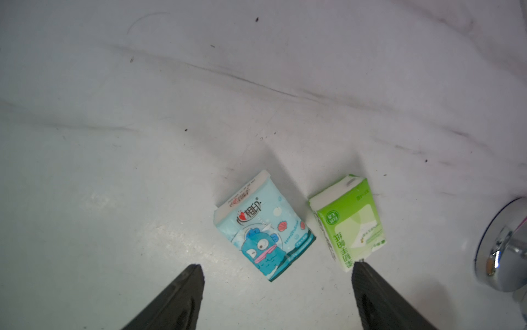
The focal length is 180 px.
distance from fingertips to the green packet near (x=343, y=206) = 9 cm
distance from fingertips to the blue pack = 5 cm
